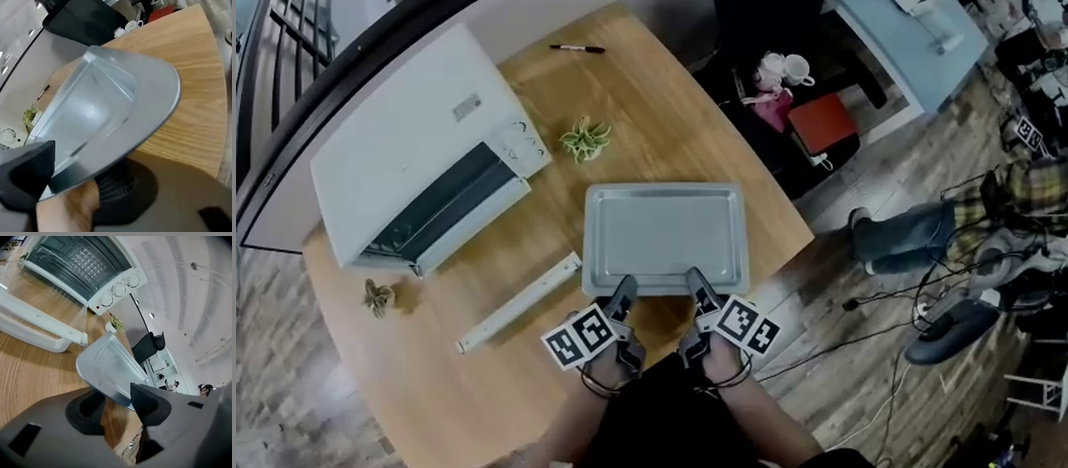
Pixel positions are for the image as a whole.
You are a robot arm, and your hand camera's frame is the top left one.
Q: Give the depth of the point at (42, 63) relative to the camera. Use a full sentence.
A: In camera coordinates, the point at (42, 63) has a depth of 55.7 cm.
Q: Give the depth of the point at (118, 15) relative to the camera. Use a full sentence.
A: In camera coordinates, the point at (118, 15) has a depth of 64.2 cm.
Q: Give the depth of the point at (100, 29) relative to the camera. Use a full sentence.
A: In camera coordinates, the point at (100, 29) has a depth of 58.6 cm.
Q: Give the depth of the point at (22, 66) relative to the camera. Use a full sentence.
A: In camera coordinates, the point at (22, 66) has a depth of 46.7 cm.
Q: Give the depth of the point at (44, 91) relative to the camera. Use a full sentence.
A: In camera coordinates, the point at (44, 91) has a depth of 53.7 cm.
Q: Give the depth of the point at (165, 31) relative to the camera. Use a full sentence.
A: In camera coordinates, the point at (165, 31) has a depth of 17.4 cm.
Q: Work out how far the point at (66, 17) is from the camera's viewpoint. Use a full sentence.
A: The camera sees the point at (66, 17) at a depth of 45.5 cm.
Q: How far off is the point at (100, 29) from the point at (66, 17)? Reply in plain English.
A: Straight-line distance, the point at (66, 17) to the point at (100, 29): 24.0 cm.
